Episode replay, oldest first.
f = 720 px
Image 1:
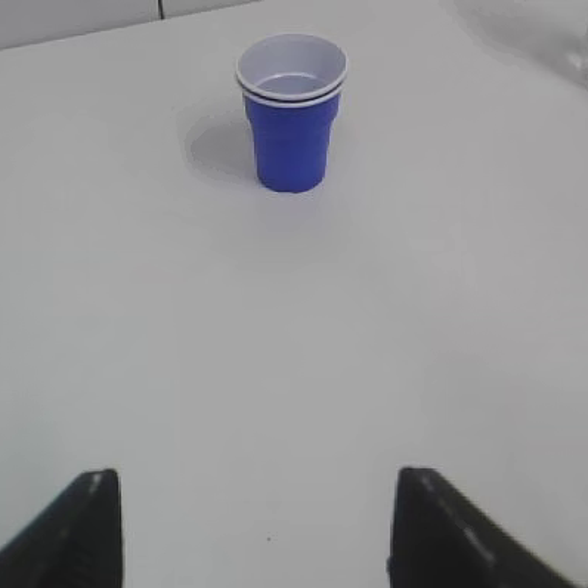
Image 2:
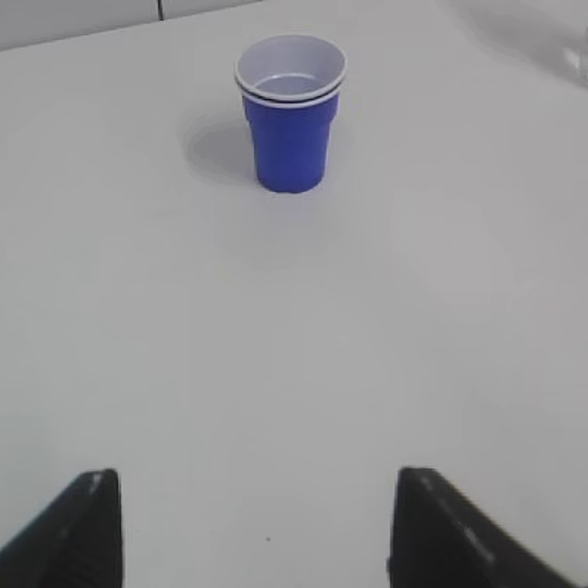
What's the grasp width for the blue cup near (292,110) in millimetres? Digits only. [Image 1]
62

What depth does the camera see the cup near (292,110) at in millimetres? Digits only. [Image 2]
455

